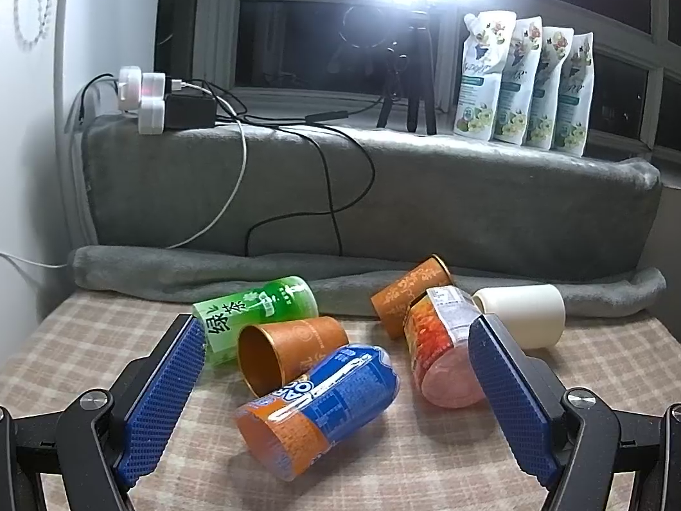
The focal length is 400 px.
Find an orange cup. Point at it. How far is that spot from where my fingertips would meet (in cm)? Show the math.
Where the fingertips would meet: at (337, 316), depth ~ 13.1 cm
Orange cup: at (410, 294), depth ~ 39.0 cm
Ahead = object depth - fingertip depth = 39.0 - 13.1 = 25.9 cm
Right of the fingertips ~ 7.3 cm
Down from the fingertips ~ 4.7 cm
Straight-line distance = sqrt(ahead**2 + right**2 + down**2) = sqrt(25.9**2 + 7.3**2 + 4.7**2) = 27.3 cm
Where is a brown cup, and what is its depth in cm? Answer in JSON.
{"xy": [291, 351], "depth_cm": 30.1}
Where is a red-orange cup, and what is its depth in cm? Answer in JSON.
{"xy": [439, 355], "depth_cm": 29.3}
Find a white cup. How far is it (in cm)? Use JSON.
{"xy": [522, 316], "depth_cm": 36.5}
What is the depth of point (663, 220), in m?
0.47
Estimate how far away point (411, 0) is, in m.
0.49
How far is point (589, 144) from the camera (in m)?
1.19
